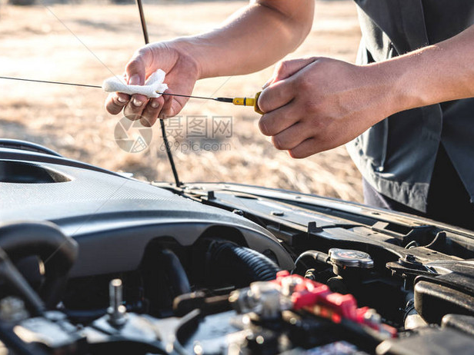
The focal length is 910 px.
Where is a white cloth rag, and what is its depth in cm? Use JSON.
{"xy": [145, 90], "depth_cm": 147.0}
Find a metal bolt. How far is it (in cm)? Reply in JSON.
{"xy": [116, 303], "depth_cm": 95.6}
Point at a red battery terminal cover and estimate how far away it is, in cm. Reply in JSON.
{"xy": [328, 303], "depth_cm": 92.8}
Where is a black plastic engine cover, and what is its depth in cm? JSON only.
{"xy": [56, 200], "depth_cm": 115.8}
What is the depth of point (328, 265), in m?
1.241
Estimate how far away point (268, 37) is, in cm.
177.9
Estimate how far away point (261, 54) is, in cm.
178.8
